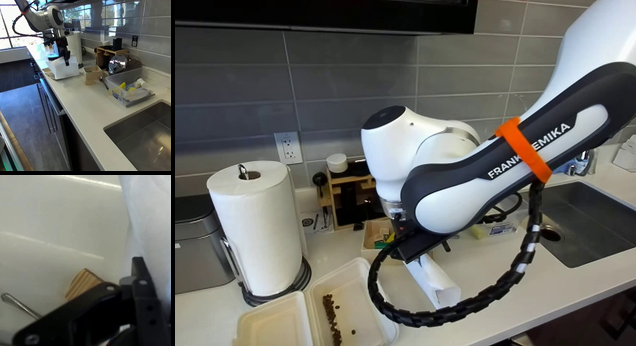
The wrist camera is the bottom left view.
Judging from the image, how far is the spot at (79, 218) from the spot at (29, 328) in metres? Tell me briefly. Looks like 0.243 meters.
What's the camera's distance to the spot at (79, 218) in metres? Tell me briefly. Approximately 0.322 meters.
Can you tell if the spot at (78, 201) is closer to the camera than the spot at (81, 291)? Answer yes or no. yes
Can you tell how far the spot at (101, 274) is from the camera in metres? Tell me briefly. Estimated at 0.346 meters.
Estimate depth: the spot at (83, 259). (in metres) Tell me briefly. Depth: 0.346 meters.
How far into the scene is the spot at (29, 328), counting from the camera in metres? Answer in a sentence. It's about 0.094 meters away.
